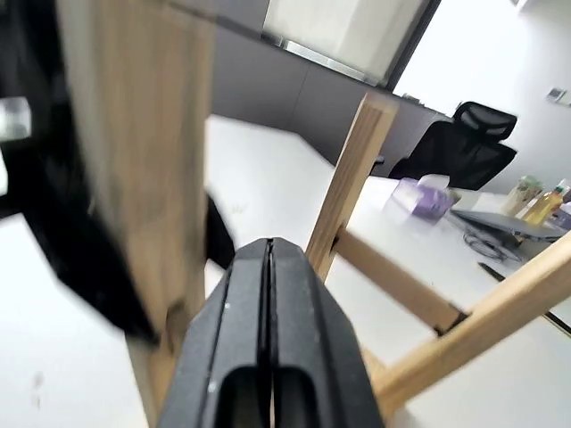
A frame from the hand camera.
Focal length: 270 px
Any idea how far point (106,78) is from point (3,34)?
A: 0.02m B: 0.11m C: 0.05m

C

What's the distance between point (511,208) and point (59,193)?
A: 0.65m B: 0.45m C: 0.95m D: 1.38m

D

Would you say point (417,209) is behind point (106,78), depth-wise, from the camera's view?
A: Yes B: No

A

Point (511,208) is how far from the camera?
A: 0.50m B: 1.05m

B

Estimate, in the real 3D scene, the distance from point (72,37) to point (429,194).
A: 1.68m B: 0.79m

B

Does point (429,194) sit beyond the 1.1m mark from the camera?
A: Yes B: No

B

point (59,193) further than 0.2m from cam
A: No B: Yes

A

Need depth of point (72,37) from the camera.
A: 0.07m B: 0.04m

A

